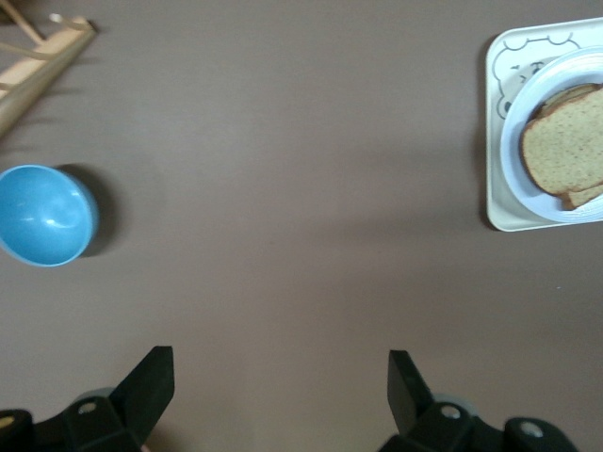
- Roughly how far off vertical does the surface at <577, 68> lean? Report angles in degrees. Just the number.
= 87
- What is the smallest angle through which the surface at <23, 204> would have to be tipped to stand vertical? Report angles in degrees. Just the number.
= 48
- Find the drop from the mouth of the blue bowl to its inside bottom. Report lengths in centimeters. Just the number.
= 4.2
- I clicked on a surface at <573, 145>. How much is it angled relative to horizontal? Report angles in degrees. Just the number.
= 16
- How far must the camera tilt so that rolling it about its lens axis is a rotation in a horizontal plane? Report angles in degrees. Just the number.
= 12
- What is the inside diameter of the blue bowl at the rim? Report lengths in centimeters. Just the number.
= 12.9
